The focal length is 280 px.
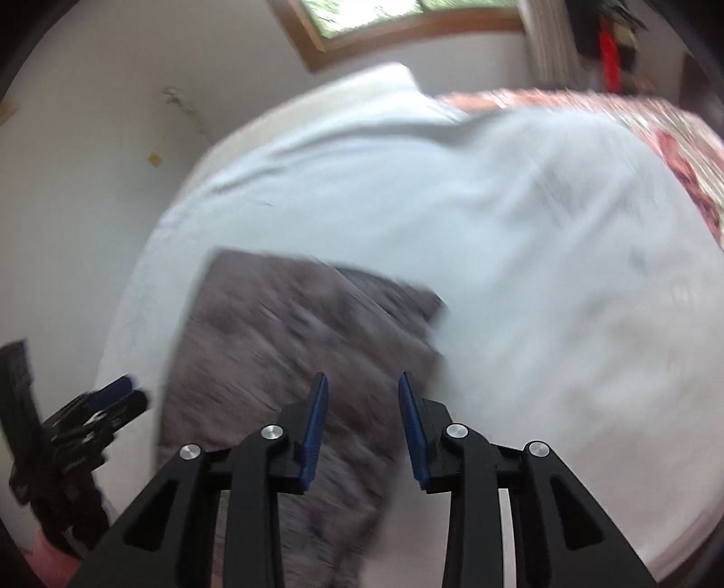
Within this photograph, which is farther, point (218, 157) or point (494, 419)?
point (218, 157)

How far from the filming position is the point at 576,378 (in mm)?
160

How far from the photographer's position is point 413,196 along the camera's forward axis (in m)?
0.311

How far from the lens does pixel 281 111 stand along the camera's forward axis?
0.814 meters

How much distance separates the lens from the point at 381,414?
173 mm

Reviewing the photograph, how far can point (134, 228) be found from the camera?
1.064 meters

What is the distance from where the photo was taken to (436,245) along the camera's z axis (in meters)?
0.266

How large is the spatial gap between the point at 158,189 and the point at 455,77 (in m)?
1.766

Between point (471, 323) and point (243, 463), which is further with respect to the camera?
point (471, 323)

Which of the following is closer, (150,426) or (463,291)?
(463,291)

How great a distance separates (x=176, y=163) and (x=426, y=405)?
1873mm

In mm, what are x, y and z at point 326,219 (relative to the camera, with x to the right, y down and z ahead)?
(-46, -114, 350)

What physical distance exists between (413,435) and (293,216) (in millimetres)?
367

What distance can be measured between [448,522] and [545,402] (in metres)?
0.112

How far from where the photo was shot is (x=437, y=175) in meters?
0.315

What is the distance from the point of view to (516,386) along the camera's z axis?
180 millimetres

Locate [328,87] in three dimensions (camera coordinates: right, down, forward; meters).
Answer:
(-0.120, -0.798, 0.778)

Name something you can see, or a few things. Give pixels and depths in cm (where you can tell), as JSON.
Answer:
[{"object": "smooth white sheet", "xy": [543, 271], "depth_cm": 21.1}, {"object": "pink floral quilt", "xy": [679, 149]}]
